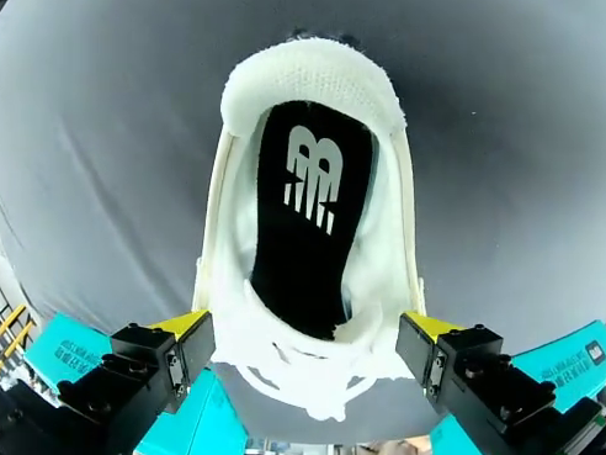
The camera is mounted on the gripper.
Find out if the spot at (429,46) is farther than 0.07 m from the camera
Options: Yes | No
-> Yes
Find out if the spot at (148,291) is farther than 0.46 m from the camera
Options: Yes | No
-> No
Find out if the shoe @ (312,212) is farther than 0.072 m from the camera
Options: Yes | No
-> Yes
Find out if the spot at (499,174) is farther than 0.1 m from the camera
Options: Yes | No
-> Yes
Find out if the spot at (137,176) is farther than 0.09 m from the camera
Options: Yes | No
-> Yes
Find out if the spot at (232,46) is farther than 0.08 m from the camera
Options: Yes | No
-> Yes
